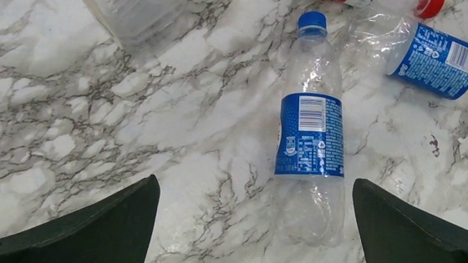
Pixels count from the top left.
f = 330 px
Question: The gripper is over the blue cap seen at (312, 21) and must go to the red cap seen at (430, 2). Which way across the image should it move, right or left?
Answer: right

Question: To close the horizontal gap between the blue cap seen at (312, 21) and the gripper by moving only the gripper, should it be shifted left or right?
Answer: right

Question: In this photo, which way should my eyes move to go from the red cap seen at (430, 2) to the blue label seen at (311, 146), right or left?
Answer: left

Question: Sliding a ruler held flat across the picture from its top edge downward, which of the blue label seen at (311, 146) or the red cap seen at (430, 2) does the ruler reach first?
Answer: the red cap

Question: Panning which way, right or left, would be a mistake if you want the blue label seen at (311, 146) centred in the shot?
Answer: left

